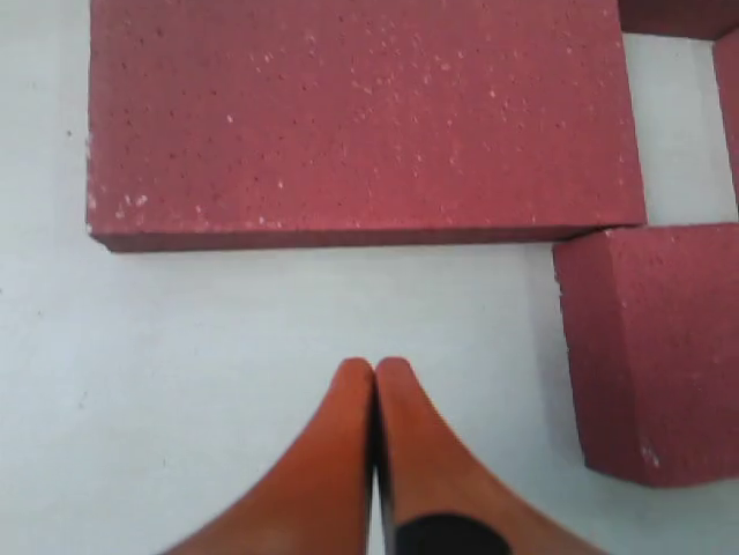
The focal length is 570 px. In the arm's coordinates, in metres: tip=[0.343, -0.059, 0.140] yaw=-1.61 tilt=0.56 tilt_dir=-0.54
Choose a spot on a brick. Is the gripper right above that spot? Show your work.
Brick: pixel (650, 295)
Going straight down, the gripper lands at: (277, 359)
Gap right in the picture ≈ 0.165 m
Gap up in the picture ≈ 0.029 m
Picture right, in the arm's axes = (cos(yaw), sin(yaw)) = (cos(-1.61), sin(-1.61)) = (-0.039, -0.999)
Picture up, in the arm's axes = (-sin(yaw), cos(yaw)) = (0.999, -0.039)
Move = gap right × picture right + gap up × picture up = 0.165 × (-0.039, -0.999) + 0.029 × (0.999, -0.039) = (0.023, -0.166) m
New position = tip + move = (0.343, -0.059) + (0.023, -0.166) = (0.366, -0.225) m
Distance to move = √(0.023² + (-0.166)²) = 0.168 m
Lined up (within 0.02 m)? 0.168 ≥ 0.02, so no
